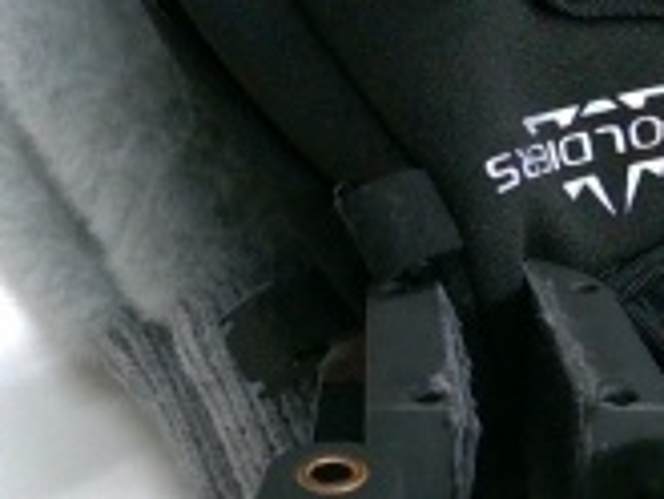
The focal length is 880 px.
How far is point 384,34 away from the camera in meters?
0.100

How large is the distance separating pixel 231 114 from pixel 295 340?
32 millimetres

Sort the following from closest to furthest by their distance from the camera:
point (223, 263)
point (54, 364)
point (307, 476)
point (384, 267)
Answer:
1. point (307, 476)
2. point (384, 267)
3. point (223, 263)
4. point (54, 364)

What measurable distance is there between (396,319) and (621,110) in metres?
0.042

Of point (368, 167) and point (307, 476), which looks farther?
point (368, 167)

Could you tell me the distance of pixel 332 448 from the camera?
2.83 inches

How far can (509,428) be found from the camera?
9.7cm

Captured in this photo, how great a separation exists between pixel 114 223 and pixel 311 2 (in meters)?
0.076

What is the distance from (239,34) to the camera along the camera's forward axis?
0.330 feet

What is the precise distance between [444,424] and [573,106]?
0.049m

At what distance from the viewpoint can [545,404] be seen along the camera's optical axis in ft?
0.285

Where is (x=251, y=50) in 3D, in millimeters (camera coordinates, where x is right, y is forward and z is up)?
(-9, 101, 22)

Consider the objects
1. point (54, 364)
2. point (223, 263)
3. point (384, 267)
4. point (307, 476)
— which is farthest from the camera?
point (54, 364)

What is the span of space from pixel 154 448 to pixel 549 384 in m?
0.131

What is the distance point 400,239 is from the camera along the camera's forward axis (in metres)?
0.095

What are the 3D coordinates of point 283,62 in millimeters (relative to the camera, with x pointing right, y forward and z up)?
(-5, 101, 21)

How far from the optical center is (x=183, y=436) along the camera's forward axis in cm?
17.7

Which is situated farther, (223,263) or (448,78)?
(223,263)

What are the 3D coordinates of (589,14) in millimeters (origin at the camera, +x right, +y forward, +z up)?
(33, 109, 30)

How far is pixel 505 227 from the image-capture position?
9.9cm

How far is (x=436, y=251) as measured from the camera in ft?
0.313

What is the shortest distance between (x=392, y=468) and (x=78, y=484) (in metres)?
0.136
